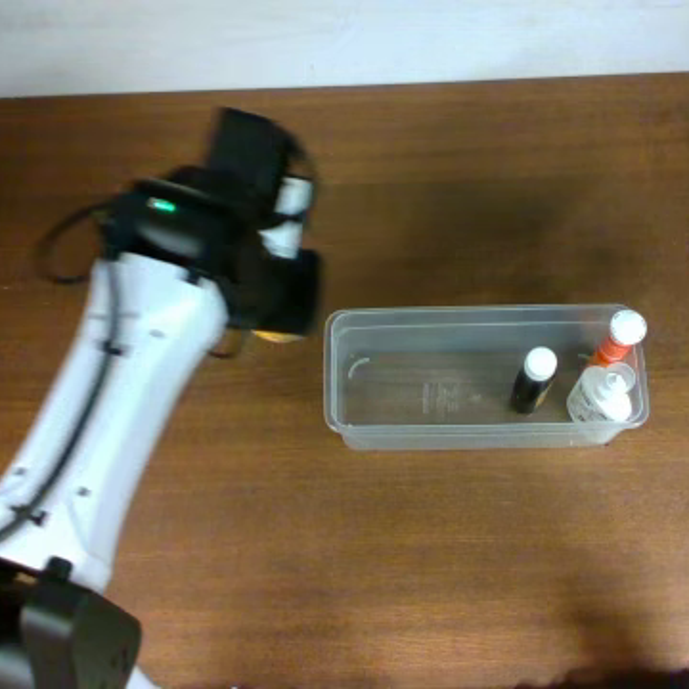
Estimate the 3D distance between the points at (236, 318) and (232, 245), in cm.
18.5
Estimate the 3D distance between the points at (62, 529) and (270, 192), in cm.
26.5
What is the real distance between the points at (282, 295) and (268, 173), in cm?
11.0
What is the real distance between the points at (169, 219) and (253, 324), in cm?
18.7
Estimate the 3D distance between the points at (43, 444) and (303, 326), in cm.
26.3
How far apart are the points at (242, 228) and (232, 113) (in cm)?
10.3
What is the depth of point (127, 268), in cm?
49.1
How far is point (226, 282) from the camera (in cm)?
51.3
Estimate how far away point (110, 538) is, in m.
0.457
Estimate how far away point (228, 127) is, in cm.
57.1
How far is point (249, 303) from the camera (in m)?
0.621
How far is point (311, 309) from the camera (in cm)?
67.8
